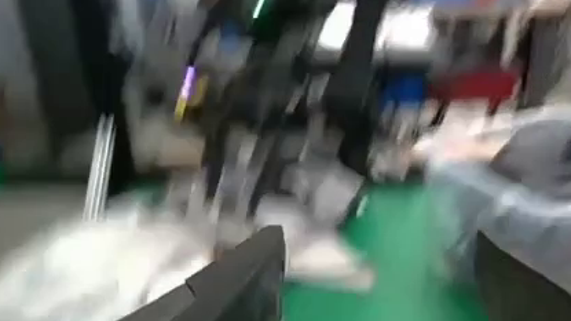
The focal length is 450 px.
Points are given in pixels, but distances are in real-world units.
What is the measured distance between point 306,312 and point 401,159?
1.227 ft

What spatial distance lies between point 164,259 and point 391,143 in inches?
18.49

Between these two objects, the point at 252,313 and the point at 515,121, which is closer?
the point at 252,313

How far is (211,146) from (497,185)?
27.0 cm

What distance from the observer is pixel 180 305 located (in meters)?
0.068

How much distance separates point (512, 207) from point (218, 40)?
31.2 cm

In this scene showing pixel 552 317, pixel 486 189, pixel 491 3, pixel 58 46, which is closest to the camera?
pixel 552 317

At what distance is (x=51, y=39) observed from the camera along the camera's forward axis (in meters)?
0.684

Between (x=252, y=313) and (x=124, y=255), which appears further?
(x=124, y=255)

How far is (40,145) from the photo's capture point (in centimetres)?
77.2

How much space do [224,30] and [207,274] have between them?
39.0 centimetres

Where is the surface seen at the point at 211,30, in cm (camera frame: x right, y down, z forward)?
(-7.1, -12.6, 44.4)

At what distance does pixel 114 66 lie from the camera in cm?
72.1

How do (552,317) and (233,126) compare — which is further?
(233,126)

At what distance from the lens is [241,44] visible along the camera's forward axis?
0.440 meters

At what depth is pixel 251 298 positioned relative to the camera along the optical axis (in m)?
0.078

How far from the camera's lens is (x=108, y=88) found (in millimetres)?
720

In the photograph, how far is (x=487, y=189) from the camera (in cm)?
37.5

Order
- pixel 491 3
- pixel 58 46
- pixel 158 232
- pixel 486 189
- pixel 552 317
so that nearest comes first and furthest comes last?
1. pixel 552 317
2. pixel 486 189
3. pixel 158 232
4. pixel 58 46
5. pixel 491 3

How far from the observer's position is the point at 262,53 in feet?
1.460

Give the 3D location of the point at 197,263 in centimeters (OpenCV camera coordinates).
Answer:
(-8.7, 10.4, 45.8)

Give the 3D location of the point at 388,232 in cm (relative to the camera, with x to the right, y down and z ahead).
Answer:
(13.9, 9.6, 58.0)

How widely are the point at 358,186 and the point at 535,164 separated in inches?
8.69
